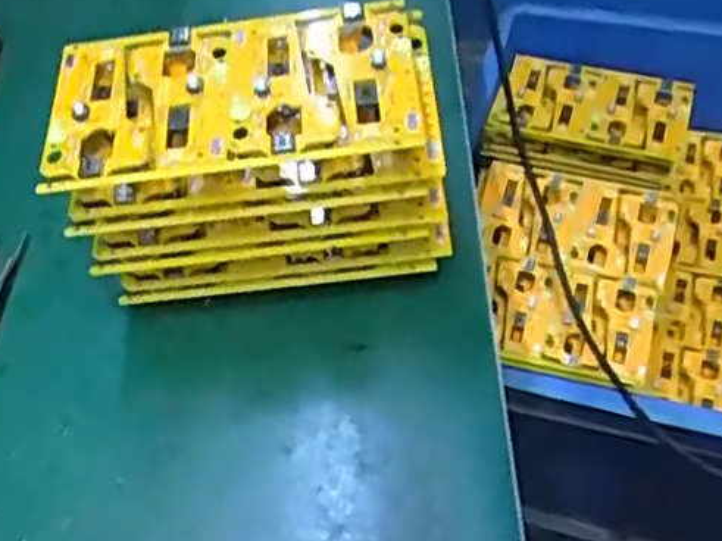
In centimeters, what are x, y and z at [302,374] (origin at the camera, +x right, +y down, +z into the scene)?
(-2.5, 4.4, 36.6)

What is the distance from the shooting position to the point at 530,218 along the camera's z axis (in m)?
0.685

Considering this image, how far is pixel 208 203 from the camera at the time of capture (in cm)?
32.1

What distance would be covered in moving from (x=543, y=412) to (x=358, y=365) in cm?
31.5

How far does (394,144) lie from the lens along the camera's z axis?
11.78 inches

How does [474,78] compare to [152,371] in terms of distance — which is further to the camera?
[474,78]

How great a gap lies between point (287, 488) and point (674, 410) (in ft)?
1.180

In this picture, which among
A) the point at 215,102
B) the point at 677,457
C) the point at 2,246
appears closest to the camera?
the point at 215,102

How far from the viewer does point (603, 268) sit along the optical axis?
66.1 cm

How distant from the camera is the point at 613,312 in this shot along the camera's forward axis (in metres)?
0.624

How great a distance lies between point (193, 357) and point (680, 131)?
1.997ft

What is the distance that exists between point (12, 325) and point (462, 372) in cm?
20.8

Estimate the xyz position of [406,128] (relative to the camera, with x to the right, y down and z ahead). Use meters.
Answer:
(0.016, -0.050, 0.304)

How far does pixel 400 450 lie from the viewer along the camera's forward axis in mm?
348

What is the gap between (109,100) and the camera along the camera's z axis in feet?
1.069

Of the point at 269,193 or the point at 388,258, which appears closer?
the point at 269,193

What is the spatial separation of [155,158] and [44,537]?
157 mm

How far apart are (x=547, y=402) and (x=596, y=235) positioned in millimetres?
129

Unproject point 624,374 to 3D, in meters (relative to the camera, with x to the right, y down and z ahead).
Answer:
(0.183, 0.072, 0.613)

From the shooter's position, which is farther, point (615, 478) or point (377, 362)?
point (615, 478)

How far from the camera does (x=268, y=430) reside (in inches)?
13.89

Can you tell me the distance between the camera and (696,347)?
2.334ft

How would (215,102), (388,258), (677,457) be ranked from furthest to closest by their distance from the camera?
(677,457) > (388,258) > (215,102)
